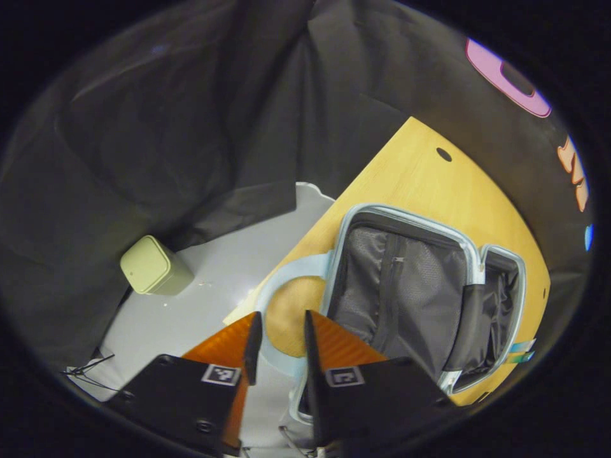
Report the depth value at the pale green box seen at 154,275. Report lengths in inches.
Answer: Around 20.0in
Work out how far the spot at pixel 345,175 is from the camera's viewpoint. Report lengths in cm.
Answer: Around 90.2cm
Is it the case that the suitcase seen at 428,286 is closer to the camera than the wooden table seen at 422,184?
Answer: Yes
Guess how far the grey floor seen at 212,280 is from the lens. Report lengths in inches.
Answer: Around 30.6in
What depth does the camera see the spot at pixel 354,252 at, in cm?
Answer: Around 22.2cm
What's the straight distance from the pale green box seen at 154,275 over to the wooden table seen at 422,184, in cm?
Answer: Around 77.7cm
